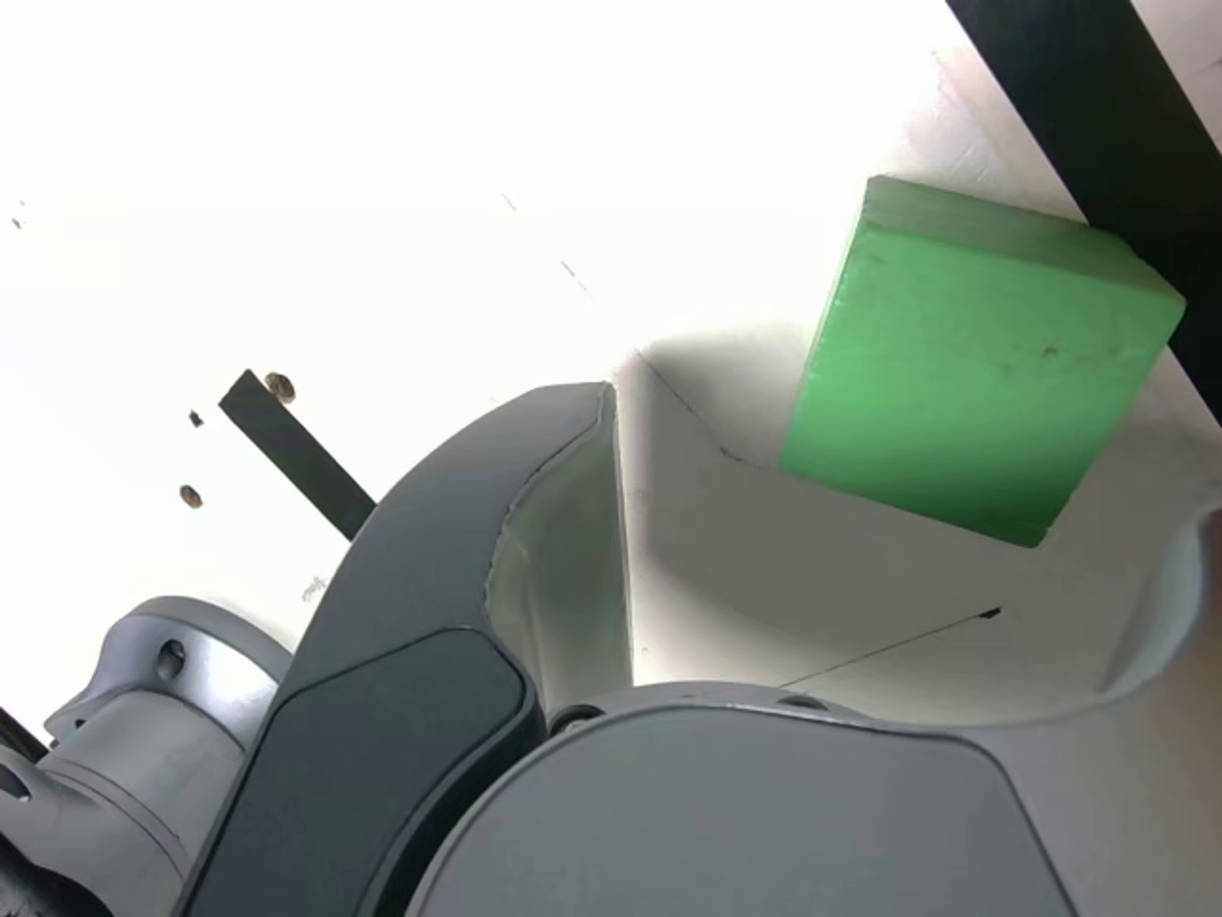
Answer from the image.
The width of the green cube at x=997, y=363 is 4.0 cm.
